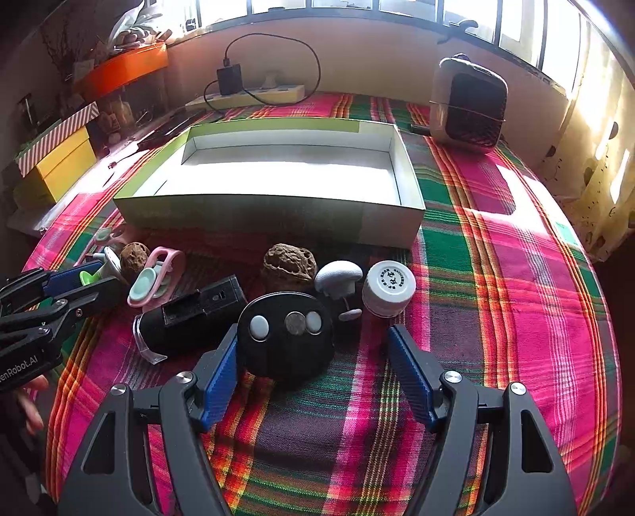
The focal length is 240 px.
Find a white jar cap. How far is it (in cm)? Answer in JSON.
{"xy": [389, 285], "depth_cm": 12.0}
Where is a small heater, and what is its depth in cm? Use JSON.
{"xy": [468, 101], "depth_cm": 21.1}
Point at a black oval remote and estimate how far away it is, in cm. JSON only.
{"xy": [285, 334], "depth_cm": 10.5}
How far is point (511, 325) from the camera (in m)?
0.119
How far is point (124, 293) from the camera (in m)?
0.131
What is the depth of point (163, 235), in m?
0.169
